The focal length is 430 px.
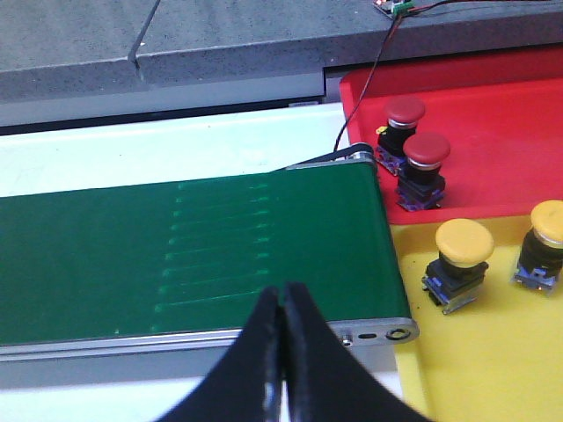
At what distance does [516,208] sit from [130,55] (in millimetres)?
438

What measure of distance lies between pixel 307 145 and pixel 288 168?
0.437ft

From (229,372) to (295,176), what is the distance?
304mm

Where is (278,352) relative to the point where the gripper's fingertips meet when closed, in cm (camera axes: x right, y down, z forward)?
(-0.2, -0.1, -2.9)

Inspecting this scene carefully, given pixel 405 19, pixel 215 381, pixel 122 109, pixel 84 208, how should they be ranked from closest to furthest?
pixel 215 381 → pixel 84 208 → pixel 405 19 → pixel 122 109

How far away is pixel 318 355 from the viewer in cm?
8.0

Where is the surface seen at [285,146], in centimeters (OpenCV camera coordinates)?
(0.1, -6.6, 51.3)

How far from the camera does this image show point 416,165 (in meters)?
0.366

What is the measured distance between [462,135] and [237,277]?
310mm

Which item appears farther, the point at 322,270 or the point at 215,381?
the point at 322,270

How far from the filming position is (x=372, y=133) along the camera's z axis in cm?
50.2

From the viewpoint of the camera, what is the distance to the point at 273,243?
1.081ft

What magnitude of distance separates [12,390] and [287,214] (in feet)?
0.865

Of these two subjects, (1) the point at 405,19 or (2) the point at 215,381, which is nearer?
(2) the point at 215,381

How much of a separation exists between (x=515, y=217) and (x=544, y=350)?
0.105 metres

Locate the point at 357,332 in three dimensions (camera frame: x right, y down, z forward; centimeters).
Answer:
(4.7, 8.4, 27.7)

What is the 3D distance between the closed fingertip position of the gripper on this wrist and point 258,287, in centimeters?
19.1

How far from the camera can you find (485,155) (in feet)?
1.479

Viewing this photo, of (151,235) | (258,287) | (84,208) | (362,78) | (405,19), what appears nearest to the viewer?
(258,287)

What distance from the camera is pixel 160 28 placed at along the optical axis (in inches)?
21.54

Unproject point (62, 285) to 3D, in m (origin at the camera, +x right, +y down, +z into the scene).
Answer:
(-0.168, 0.063, 0.329)

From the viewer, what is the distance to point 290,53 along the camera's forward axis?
500mm

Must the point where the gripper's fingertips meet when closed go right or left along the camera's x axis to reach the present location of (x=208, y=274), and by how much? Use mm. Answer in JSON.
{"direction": "left", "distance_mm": 57}

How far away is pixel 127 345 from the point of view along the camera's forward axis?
0.296m

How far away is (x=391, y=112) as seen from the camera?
0.403m

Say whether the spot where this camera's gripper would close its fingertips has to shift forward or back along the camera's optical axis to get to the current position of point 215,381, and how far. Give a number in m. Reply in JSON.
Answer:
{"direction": "back", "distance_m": 0.044}
